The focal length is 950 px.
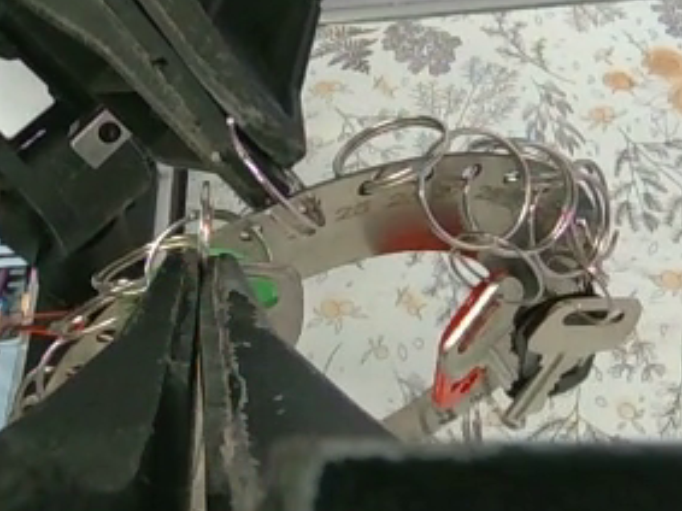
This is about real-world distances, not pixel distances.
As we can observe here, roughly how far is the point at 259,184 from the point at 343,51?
0.580 metres

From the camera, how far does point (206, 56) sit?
0.165 m

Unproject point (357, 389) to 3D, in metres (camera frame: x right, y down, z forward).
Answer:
(0.008, 0.075, 0.557)

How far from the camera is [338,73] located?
71.0 centimetres

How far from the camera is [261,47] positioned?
214mm

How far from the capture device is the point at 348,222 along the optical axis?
0.174 metres

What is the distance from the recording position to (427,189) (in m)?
0.180

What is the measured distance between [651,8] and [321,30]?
24.9 cm

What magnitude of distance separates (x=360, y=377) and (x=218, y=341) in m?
0.460

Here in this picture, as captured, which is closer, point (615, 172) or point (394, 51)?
point (615, 172)

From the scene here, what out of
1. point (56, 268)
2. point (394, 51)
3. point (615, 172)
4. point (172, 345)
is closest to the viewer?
point (172, 345)

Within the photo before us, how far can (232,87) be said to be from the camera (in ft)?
0.532

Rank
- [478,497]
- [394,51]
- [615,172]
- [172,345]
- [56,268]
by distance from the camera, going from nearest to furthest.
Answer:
[478,497] → [172,345] → [56,268] → [615,172] → [394,51]

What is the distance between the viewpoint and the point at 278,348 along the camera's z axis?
4.01 inches

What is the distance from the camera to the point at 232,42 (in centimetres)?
20.5

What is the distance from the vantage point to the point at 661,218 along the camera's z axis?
2.030 ft

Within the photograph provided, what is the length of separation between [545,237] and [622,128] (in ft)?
1.648

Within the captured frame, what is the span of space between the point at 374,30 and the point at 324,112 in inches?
3.76

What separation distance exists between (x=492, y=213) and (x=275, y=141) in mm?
49

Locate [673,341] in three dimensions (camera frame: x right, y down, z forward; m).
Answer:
(0.185, 0.046, 0.568)

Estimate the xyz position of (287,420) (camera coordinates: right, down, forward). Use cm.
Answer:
(-0.5, 1.4, 8.4)
